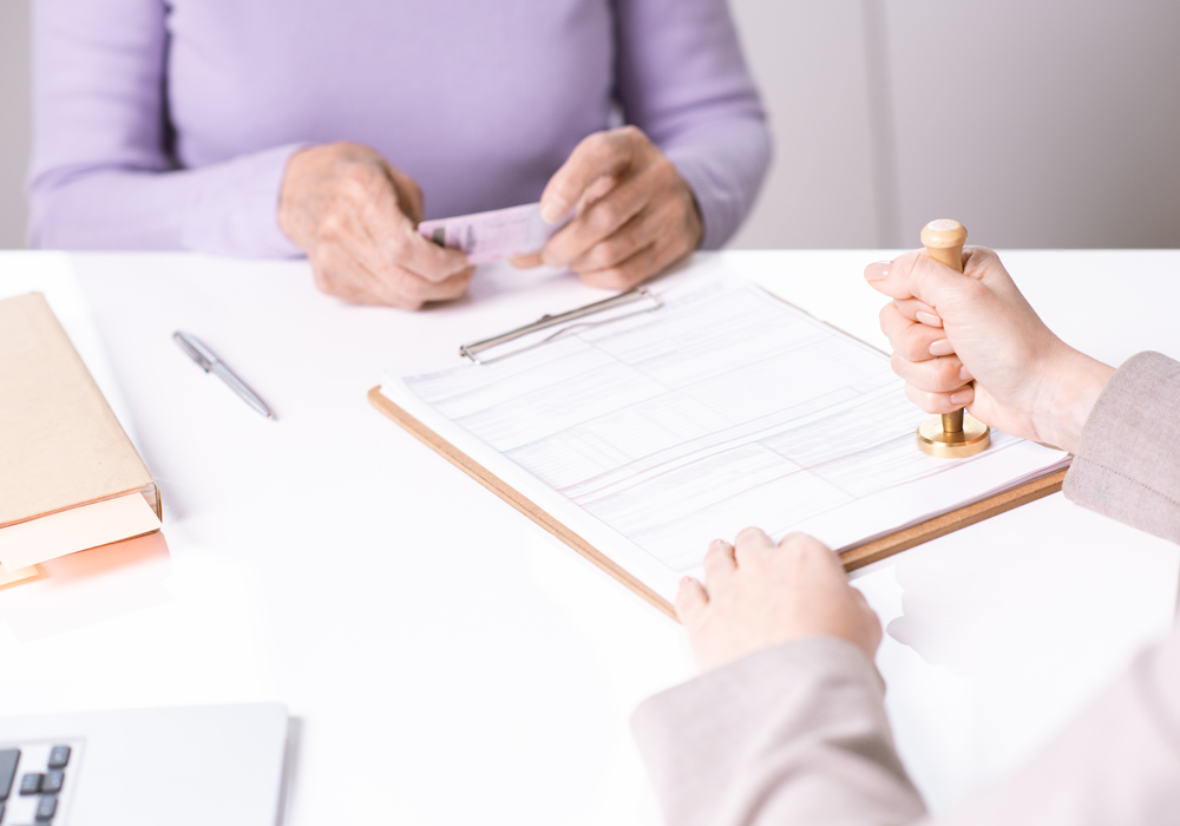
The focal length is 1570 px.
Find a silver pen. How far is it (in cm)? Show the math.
Location: (218, 371)
Endpoints: (172, 333), (273, 418)
Size in pixels = √((273 − 172)² + (418 − 333)²) = 132 px
Real size ≈ 7.8 cm
Distance = focal length × real size / size in pixels = 1570 × 7.8 / 132 = 92.8 cm
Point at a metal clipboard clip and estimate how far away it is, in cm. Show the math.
Location: (563, 320)
Endpoints: (459, 353), (657, 296)
Size in pixels = √((657 − 459)² + (353 − 296)²) = 206 px
Real size ≈ 12.5 cm
Distance = focal length × real size / size in pixels = 1570 × 12.5 / 206 = 95.3 cm
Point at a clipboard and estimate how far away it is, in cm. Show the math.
Location: (614, 568)
Endpoints: (368, 398), (1053, 492)
Size in pixels = √((1053 − 368)² + (492 − 398)²) = 691 px
Real size ≈ 33.1 cm
Distance = focal length × real size / size in pixels = 1570 × 33.1 / 691 = 75.2 cm
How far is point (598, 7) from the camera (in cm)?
124.2
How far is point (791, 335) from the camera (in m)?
0.905
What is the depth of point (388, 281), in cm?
98.9
